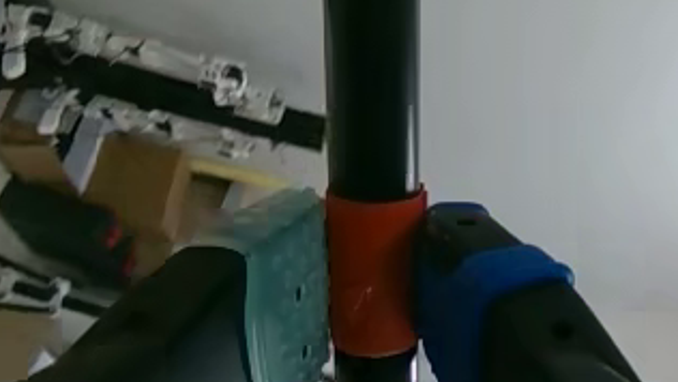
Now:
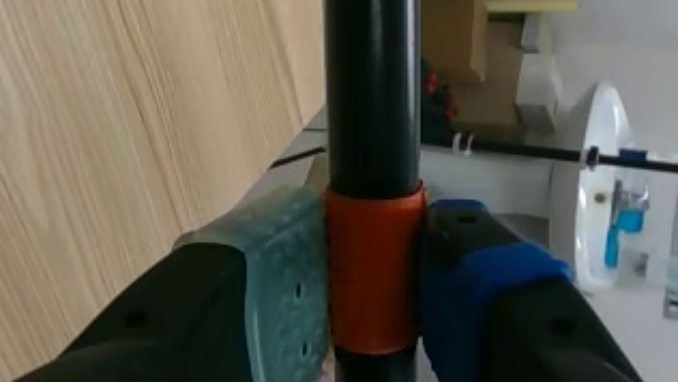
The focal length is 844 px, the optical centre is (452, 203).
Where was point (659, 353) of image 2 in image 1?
out of view
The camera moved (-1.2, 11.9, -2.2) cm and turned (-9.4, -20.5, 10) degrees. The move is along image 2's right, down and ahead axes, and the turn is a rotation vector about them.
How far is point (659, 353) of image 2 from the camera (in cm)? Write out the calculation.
Match in image 1: out of view, so can't triangulate
Estimated depth ≈ 234.0 cm
